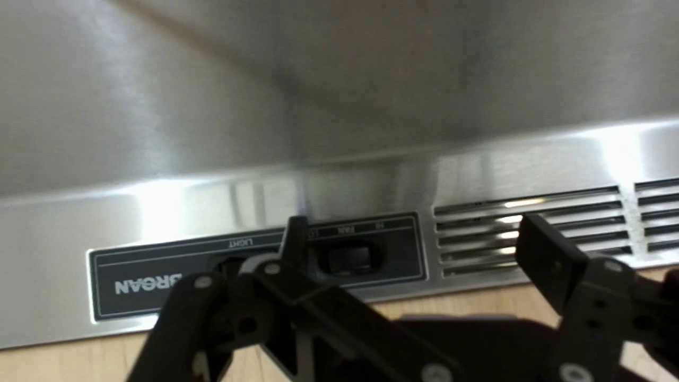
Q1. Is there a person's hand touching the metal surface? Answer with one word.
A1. No

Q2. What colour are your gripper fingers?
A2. Black

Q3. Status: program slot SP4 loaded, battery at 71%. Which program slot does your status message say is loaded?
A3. The loaded program slot is SP4.

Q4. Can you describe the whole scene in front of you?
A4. I'm looking at a brushed stainless steel appliance, which looks like a range hood, with a black control panel and a row of vent slots along its edge. Black gripper fingers reach into the lower part of the view. A pale wood-like surface shows along the bottom.

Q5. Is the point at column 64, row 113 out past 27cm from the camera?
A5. No.

